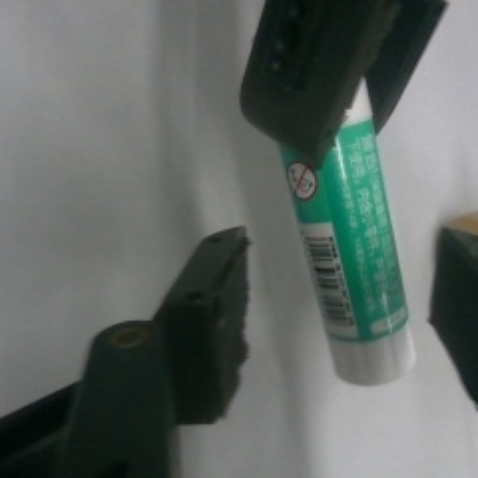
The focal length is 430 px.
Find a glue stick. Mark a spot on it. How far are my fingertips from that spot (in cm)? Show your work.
Where the fingertips would meet: at (332, 263), depth ≈ 11.2 cm
Glue stick: at (337, 194), depth ≈ 10.2 cm
Ahead = object depth − fingertip depth = 10.2 − 11.2 = -1.0 cm
Right of the fingertips ≈ 0.0 cm
Down from the fingertips ≈ -1.7 cm
Total distance = √(ahead² + right² + down²) = √((-1.0)² + 0.0² + (-1.7)²) = 2.0 cm
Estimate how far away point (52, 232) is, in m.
0.113
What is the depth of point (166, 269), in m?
0.135
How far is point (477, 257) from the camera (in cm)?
8.7
